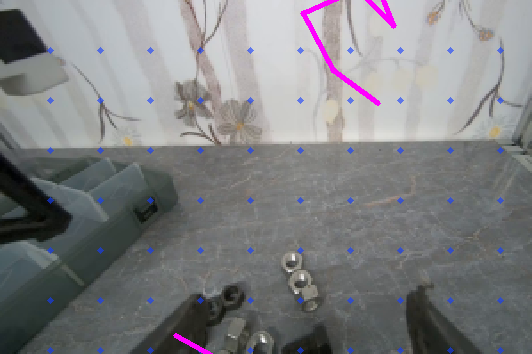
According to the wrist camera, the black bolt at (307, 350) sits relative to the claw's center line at 120 millimetres down.
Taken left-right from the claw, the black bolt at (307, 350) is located 4 millimetres right.
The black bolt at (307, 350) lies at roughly 195 millimetres from the camera.
